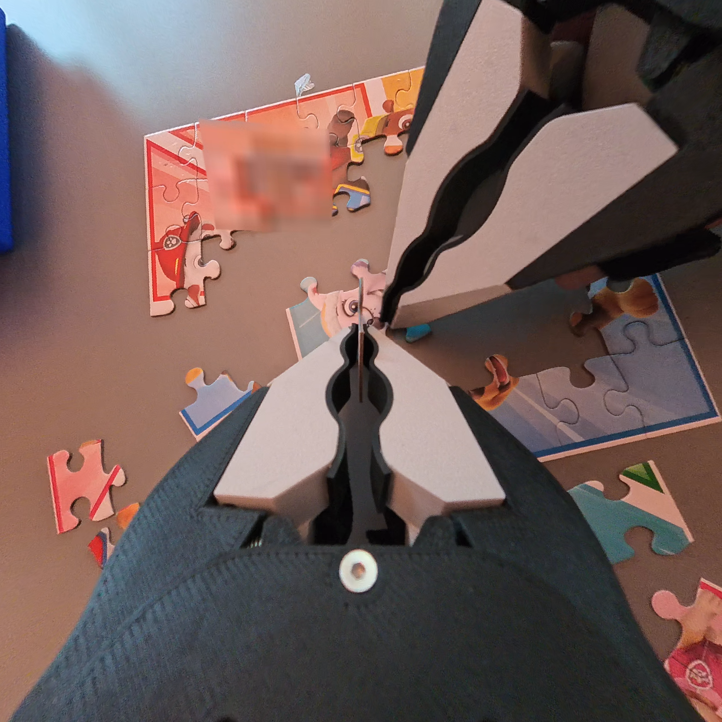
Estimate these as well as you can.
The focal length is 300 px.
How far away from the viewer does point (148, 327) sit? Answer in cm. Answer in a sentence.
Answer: Point (148, 327) is at a depth of 17.1 cm.
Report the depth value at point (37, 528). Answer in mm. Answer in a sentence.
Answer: The camera sees point (37, 528) at a depth of 161 mm.
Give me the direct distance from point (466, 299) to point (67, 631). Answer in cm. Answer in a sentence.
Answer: The Euclidean distance from point (466, 299) to point (67, 631) measures 24.5 cm.
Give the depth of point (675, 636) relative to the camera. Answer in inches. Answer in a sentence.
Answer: The estimated depth of point (675, 636) from the camera is 4.8 in.
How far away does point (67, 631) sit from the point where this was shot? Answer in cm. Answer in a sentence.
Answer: Point (67, 631) lies at roughly 15.2 cm from the camera.
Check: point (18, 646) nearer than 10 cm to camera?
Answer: no
